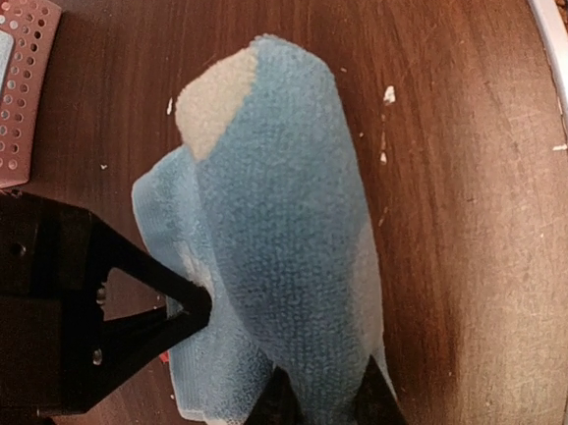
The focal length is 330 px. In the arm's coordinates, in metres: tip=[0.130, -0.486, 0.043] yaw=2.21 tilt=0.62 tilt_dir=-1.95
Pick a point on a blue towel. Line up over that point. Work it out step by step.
Blue towel: pixel (254, 211)
Spot straight below the gripper: (326, 370)
Gap right in the image ~ -0.006 m
Gap up in the image ~ 0.048 m
Image right, in the arm's axes = (cos(yaw), sin(yaw)) = (cos(2.21), sin(2.21)) = (-0.597, 0.803)
Image up, in the arm's axes = (-sin(yaw), cos(yaw)) = (-0.803, -0.597)
Move = gap right * image right + gap up * image up = -0.006 * (-0.597, 0.803) + 0.048 * (-0.803, -0.597) = (-0.035, -0.033) m
Target = tip + move = (0.130, -0.486) + (-0.035, -0.033) = (0.095, -0.519) m
Length of the move = sqrt((-0.035)**2 + (-0.033)**2) = 0.048 m
Already lined up (within 0.02 m)? 0.048 >= 0.02, so no
